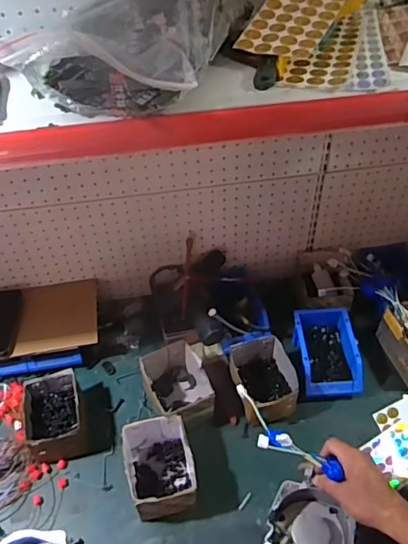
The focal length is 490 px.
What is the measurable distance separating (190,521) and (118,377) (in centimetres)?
33.7

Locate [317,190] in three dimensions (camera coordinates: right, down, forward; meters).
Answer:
(0.240, -0.173, 1.044)

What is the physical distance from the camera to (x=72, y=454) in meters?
0.92

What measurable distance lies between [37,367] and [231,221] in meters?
0.52

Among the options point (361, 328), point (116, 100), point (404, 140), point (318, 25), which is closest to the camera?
point (116, 100)

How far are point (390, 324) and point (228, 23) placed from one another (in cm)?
67.9

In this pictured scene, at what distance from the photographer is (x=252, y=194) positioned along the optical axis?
1021 millimetres

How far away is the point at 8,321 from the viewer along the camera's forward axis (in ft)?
3.48

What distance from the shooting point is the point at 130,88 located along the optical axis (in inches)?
21.39

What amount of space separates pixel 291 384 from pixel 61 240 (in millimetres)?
564

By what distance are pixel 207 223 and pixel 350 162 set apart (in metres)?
0.32

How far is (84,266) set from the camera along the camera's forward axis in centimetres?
111.3

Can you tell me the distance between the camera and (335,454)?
26.56 inches

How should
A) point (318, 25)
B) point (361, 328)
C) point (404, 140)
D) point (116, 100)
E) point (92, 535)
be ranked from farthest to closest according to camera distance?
point (361, 328) > point (404, 140) > point (92, 535) > point (318, 25) > point (116, 100)

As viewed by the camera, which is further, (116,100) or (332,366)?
(332,366)

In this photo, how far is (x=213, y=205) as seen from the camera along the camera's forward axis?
1028 mm

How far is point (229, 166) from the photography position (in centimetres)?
97.1

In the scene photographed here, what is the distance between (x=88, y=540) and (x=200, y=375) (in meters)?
0.37

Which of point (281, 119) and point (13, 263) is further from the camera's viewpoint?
point (13, 263)

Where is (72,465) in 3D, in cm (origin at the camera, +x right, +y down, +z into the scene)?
(-25.0, 36.9, 92.8)

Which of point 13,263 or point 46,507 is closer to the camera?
point 46,507

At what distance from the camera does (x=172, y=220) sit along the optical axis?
3.434ft

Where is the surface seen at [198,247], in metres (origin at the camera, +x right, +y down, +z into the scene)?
(-0.012, -0.056, 1.113)
